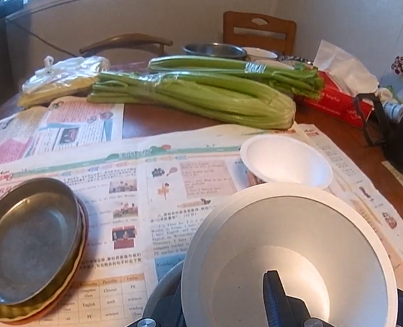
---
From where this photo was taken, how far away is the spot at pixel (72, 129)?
Approx. 40.1 centimetres
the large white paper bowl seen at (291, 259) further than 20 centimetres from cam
No
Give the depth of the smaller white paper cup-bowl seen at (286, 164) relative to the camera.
Approx. 31.2 centimetres
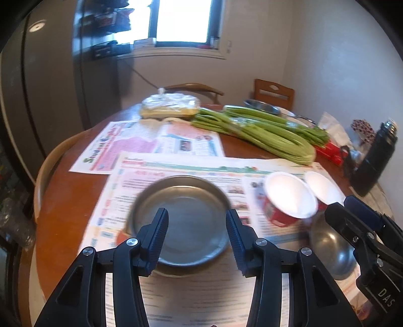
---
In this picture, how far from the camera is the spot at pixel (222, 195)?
Approx. 22.3 centimetres
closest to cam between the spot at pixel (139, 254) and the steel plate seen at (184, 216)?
The spot at pixel (139, 254)
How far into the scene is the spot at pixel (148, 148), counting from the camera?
Approx. 36.4 centimetres
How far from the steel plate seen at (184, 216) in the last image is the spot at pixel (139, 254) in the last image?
Approx. 14.6 centimetres
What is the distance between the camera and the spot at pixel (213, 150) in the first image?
Approx. 35.7 centimetres
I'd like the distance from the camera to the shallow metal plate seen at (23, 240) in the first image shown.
Approx. 19.8 centimetres
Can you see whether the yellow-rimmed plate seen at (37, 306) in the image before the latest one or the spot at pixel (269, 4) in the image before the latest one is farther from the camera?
The spot at pixel (269, 4) in the image before the latest one
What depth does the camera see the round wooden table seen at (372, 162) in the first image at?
Approx. 38.6 centimetres
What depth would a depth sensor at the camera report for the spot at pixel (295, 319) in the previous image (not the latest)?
Approx. 7.2 centimetres
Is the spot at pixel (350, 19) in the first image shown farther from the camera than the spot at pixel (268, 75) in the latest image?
No
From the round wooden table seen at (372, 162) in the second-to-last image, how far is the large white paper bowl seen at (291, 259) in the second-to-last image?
Approx. 36.7 centimetres
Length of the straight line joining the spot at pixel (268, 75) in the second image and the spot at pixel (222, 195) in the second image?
Approx. 150.0 centimetres
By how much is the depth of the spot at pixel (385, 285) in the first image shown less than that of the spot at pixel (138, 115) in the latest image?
43.2 centimetres
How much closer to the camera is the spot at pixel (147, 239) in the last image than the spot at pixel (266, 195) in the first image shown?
3.9 centimetres
